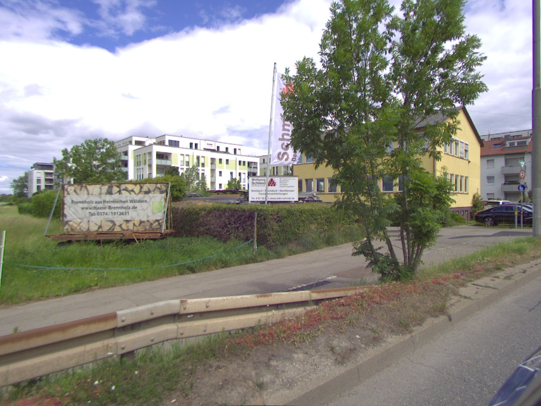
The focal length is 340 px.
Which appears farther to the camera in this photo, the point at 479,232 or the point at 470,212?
the point at 470,212

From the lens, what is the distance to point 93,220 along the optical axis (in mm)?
14624

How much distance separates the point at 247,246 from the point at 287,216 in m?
2.16

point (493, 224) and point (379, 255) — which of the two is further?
point (493, 224)

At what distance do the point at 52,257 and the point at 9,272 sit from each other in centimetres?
217

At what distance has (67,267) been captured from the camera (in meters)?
10.3

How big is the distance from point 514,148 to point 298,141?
62.4 meters

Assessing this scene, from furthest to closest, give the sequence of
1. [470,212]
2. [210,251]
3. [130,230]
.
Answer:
[470,212]
[130,230]
[210,251]

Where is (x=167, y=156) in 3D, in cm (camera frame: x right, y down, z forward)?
(-2165, -933, 6992)

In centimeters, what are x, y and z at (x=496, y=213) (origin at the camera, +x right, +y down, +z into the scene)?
(1568, 69, 2383)

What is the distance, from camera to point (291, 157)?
602 inches

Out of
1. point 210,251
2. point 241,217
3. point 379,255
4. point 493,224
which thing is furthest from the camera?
point 493,224

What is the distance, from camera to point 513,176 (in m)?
54.7

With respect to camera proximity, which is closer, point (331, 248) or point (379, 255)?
point (379, 255)

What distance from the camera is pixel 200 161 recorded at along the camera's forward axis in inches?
2893

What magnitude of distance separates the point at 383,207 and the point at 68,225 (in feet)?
46.7

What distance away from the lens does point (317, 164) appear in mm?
5806

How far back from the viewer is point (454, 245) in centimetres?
1432

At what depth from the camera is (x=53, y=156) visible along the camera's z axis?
152 feet

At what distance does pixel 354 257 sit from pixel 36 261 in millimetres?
10333

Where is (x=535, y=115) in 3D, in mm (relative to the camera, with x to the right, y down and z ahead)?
(10067, -3187, 13031)

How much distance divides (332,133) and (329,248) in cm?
924

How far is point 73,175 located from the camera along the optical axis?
151ft
